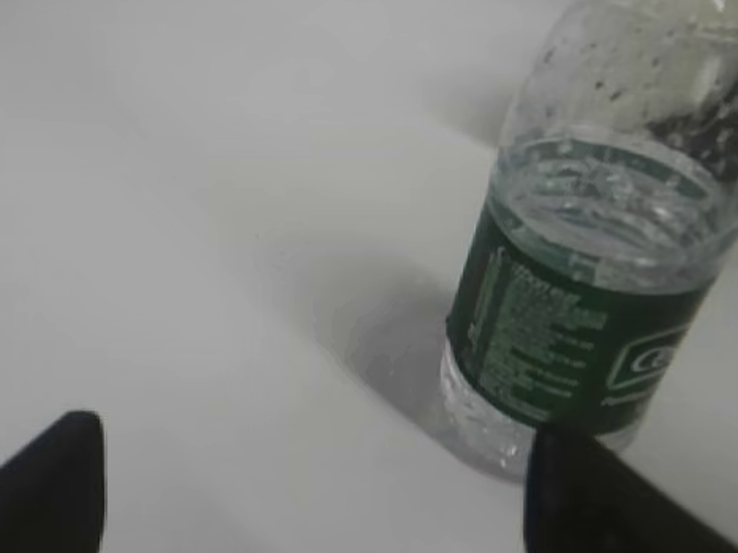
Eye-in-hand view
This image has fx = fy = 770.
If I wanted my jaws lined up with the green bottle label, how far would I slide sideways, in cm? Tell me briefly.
5.5 centimeters right, roughly.
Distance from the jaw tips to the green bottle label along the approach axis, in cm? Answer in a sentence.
I'd say 6.9 centimeters.
